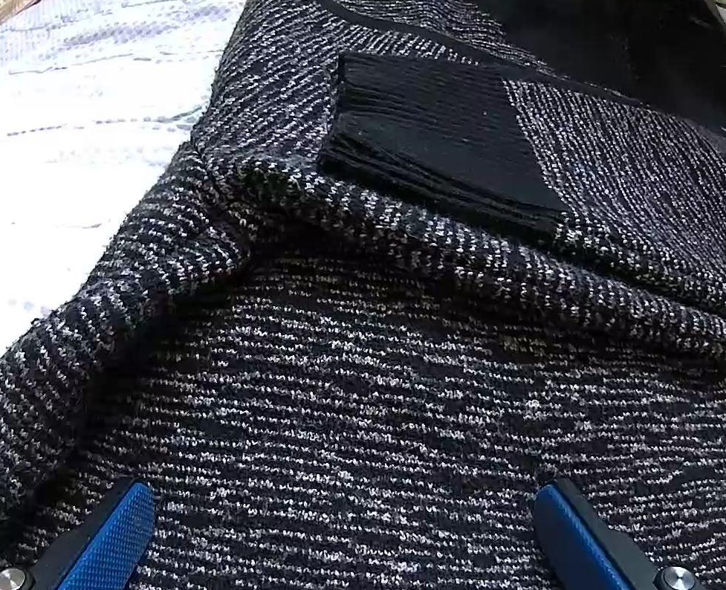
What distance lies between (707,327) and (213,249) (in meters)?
0.143

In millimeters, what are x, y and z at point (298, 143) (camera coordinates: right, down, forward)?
(-19, -46, 133)

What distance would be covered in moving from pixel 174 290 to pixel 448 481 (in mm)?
76

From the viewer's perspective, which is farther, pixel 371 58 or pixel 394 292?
pixel 371 58

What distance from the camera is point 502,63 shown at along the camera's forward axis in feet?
0.646

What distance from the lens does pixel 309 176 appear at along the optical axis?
11.4 centimetres

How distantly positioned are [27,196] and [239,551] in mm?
172

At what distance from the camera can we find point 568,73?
0.215 metres

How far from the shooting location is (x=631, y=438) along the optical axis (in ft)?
0.337

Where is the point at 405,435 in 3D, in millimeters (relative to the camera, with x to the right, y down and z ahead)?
(10, 32, 101)

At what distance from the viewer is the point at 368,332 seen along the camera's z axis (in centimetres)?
11.5

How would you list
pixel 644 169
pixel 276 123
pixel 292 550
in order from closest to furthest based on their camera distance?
pixel 292 550 < pixel 276 123 < pixel 644 169

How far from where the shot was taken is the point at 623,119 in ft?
0.589

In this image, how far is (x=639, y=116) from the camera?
7.18 inches

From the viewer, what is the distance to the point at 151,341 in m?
0.104

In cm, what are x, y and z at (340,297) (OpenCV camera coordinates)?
(-0.6, 0.1, 12.0)

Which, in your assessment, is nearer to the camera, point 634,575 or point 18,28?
point 634,575

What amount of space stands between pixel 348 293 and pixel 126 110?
159mm

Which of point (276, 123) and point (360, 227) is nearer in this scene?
point (360, 227)

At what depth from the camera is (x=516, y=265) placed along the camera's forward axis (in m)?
0.112

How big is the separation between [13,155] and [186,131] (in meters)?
0.101

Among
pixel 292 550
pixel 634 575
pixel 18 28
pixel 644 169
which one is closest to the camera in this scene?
pixel 634 575

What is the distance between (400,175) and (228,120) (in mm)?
59
